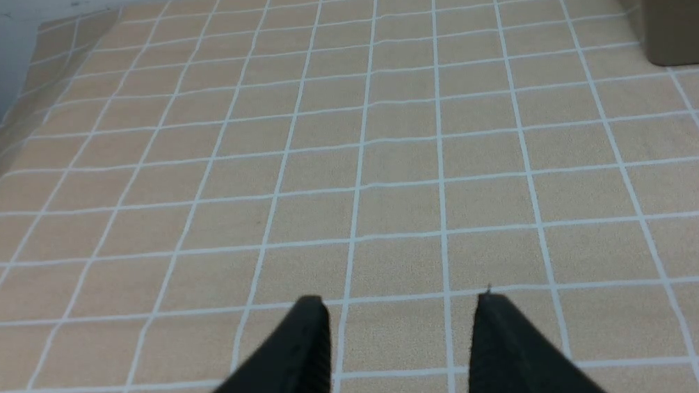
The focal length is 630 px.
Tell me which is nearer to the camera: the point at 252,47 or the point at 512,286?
the point at 512,286

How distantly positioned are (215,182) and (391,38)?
7.09 inches

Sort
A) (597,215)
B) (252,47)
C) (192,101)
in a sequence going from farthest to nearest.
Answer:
(252,47)
(192,101)
(597,215)

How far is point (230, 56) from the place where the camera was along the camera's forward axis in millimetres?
489

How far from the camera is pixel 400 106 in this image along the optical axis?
0.405 metres

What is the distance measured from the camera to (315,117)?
1.355ft

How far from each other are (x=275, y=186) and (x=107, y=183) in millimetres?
109

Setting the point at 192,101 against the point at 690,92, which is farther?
the point at 192,101

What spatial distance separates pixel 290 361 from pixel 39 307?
288 mm

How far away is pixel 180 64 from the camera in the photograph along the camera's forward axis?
0.493 m

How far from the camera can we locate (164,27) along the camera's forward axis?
21.38 inches

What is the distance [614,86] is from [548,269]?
0.500 feet

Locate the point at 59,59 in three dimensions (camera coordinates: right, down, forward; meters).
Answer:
(-0.238, -0.113, 0.533)

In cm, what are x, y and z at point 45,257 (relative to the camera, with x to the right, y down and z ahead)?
(-16.8, 3.3, 36.1)

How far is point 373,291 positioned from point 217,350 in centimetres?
7.6

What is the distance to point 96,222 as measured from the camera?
0.374 meters

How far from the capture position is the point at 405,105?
0.406 m

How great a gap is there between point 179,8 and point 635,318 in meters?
0.461

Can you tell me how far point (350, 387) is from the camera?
0.877 ft

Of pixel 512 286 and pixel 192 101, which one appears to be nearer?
pixel 512 286

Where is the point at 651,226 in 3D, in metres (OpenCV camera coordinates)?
(0.147, 0.015, 0.299)

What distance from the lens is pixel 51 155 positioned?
0.432 metres

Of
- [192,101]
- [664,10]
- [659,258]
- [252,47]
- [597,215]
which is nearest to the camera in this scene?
[659,258]
